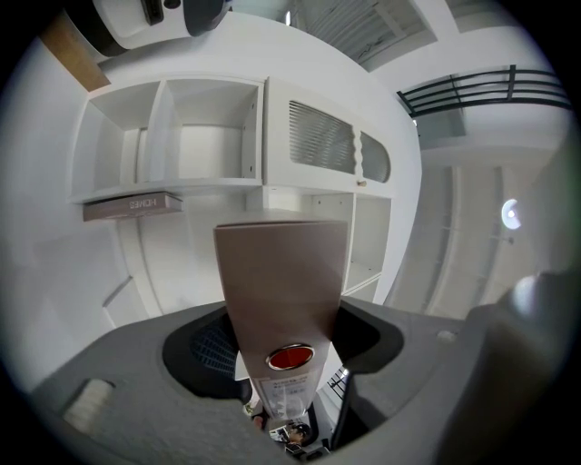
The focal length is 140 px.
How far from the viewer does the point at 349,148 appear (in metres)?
0.403

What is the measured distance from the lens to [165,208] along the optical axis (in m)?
0.276

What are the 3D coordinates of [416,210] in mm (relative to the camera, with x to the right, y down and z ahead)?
(1844, -315, 1575)

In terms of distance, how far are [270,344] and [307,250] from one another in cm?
6.3

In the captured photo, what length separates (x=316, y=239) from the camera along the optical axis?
0.216 feet

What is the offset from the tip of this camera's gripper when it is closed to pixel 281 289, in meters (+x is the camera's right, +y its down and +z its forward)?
(-0.012, -0.024, -0.044)

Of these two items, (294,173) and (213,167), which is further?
(213,167)

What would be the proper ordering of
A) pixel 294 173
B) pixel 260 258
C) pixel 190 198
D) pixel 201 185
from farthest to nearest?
1. pixel 190 198
2. pixel 294 173
3. pixel 201 185
4. pixel 260 258

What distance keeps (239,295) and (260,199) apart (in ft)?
0.973

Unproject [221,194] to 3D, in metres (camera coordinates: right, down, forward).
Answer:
(-0.259, -0.139, 0.475)

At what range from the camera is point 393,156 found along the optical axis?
548mm

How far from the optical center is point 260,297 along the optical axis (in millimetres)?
64

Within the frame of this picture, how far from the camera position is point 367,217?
2.399ft

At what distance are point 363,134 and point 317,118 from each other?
0.754ft

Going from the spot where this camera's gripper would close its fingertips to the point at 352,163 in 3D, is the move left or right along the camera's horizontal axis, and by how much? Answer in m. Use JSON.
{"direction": "right", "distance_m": 0.206}

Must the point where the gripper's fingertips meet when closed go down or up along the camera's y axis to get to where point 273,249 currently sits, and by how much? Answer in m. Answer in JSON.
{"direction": "up", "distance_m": 0.045}

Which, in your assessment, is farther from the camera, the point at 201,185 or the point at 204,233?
the point at 204,233

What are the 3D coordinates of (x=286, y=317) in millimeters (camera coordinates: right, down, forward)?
(-2, 47, 68)

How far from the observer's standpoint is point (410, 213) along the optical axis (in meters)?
1.442

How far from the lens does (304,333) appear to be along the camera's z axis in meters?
0.072

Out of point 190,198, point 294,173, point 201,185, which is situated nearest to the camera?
point 201,185

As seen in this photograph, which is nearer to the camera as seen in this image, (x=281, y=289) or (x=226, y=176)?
(x=281, y=289)

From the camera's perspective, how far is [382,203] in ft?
2.099

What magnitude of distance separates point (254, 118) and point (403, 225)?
5.870 ft

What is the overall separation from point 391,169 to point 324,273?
0.747 metres

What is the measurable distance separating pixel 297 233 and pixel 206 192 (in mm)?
444

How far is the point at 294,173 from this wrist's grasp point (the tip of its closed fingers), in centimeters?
28.9
